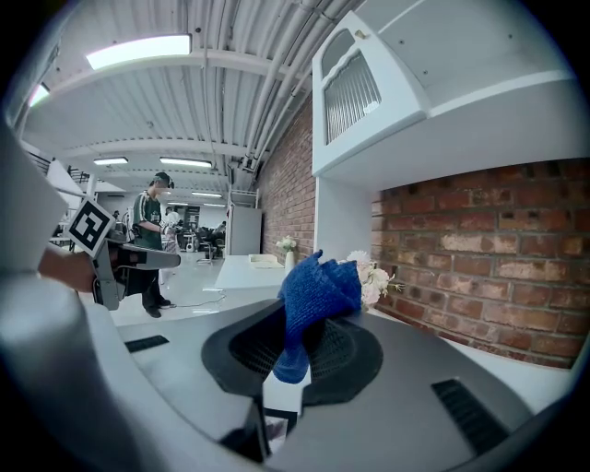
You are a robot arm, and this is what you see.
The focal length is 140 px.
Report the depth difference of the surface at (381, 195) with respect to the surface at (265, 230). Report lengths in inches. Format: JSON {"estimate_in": -71.0}
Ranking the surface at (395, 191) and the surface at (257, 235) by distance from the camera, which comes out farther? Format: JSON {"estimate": "surface at (257, 235)"}
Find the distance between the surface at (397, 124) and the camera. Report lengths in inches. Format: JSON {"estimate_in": 6.1}
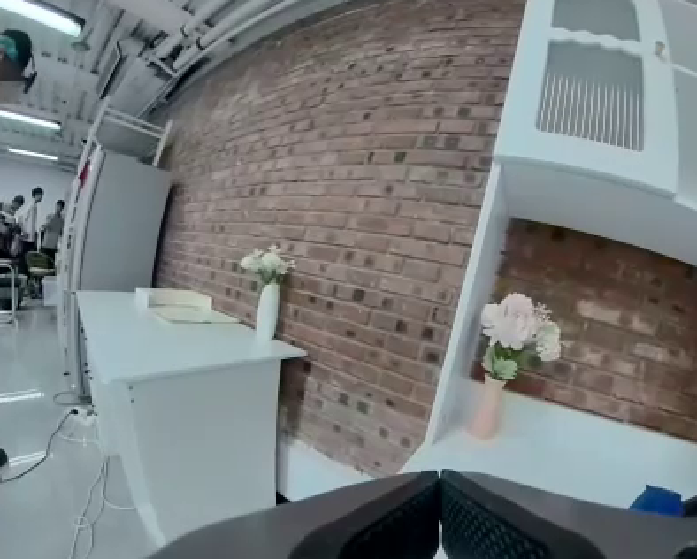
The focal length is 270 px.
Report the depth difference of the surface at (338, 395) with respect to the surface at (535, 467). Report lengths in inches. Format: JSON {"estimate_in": 21.9}
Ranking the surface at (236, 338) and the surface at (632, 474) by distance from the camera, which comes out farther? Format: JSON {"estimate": "surface at (236, 338)"}
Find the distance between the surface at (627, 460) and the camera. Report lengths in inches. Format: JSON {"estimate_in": 11.5}
